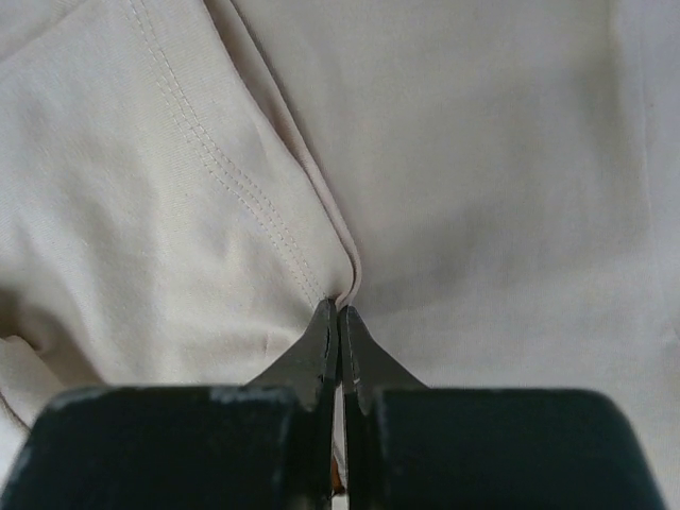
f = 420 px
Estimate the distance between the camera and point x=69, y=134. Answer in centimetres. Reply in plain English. As far as I can tell, point x=69, y=134 is 12.9 cm from the camera.
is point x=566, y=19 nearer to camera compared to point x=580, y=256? yes
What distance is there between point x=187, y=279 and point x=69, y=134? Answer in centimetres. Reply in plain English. The direct distance between point x=187, y=279 and point x=69, y=134 works out to 5.8 cm.
